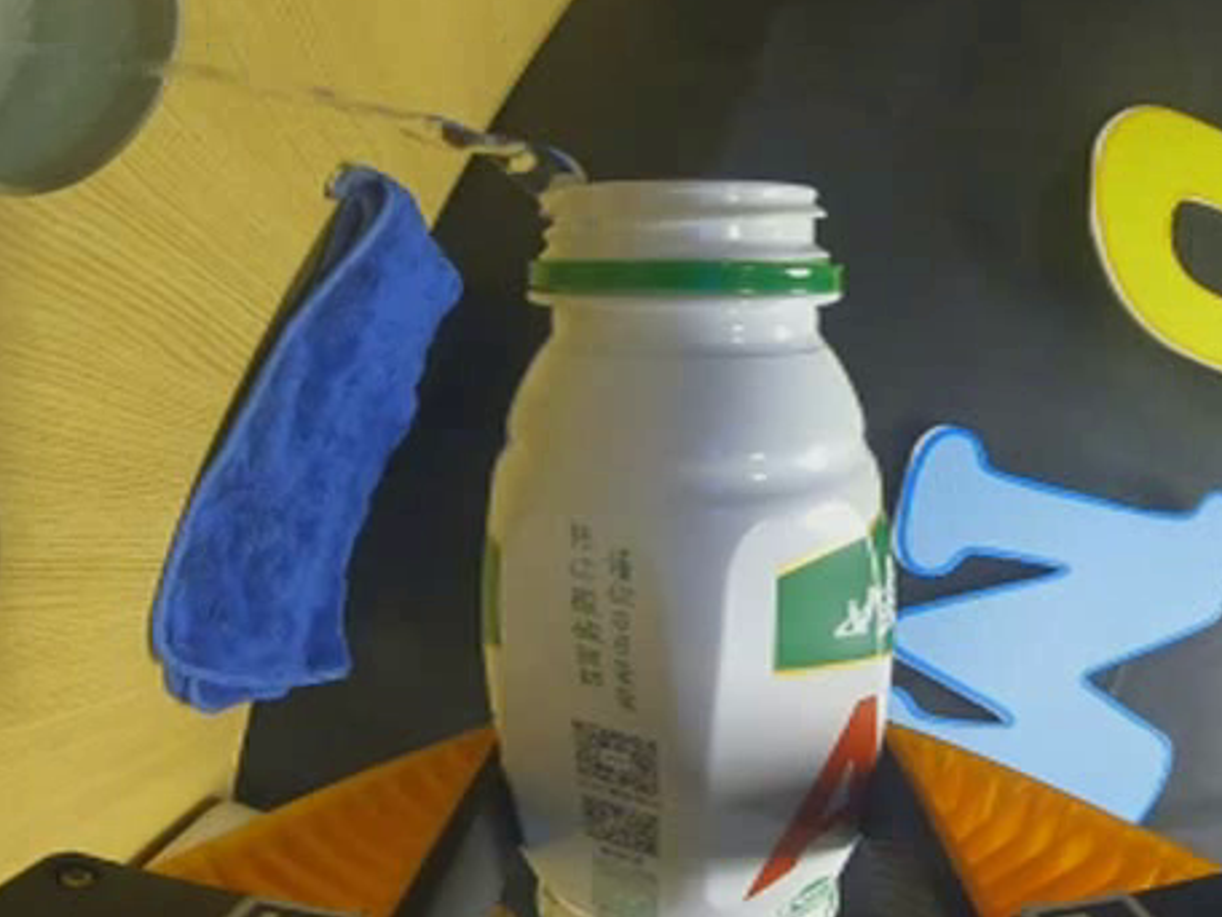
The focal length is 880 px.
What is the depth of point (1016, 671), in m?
0.508
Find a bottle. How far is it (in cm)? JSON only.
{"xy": [684, 492], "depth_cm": 9.6}
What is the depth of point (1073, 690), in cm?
50.8
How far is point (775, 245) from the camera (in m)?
0.096
